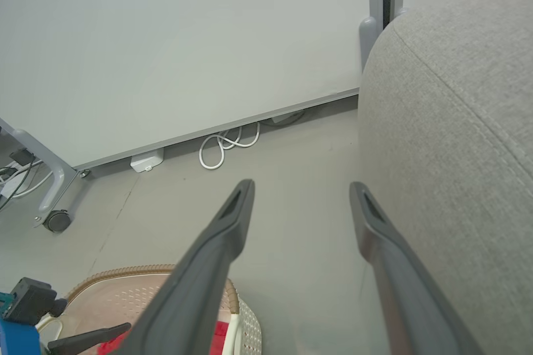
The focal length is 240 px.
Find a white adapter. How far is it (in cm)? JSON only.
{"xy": [146, 160], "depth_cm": 74.8}
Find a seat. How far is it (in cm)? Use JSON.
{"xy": [508, 148], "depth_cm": 11.9}
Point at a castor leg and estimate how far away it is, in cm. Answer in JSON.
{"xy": [54, 189], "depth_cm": 67.8}
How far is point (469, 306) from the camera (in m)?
0.127
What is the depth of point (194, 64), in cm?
55.5
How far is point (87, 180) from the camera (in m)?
0.806
